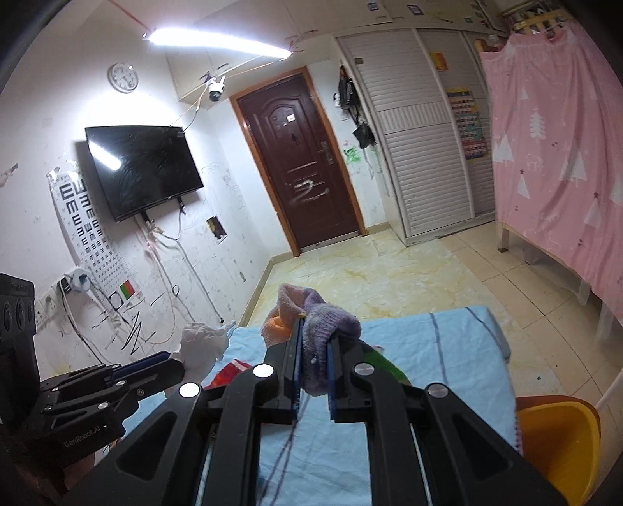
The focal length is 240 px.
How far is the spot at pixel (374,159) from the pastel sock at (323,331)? Roughly 2.253 m.
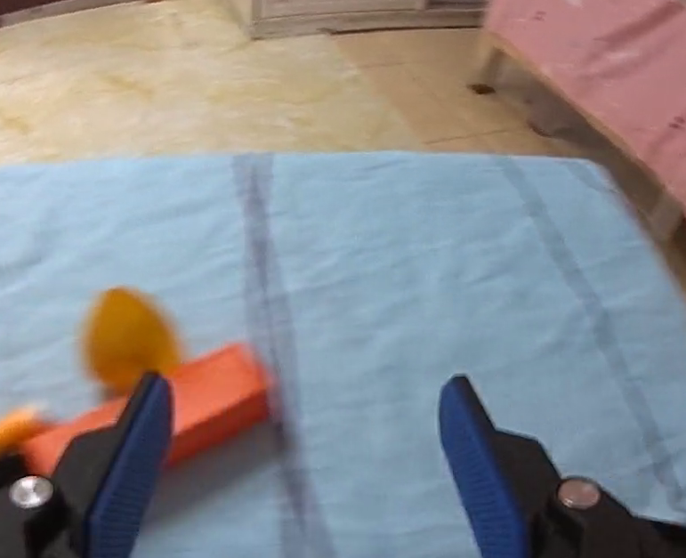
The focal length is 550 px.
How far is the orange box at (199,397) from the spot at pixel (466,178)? Roughly 0.215 m.
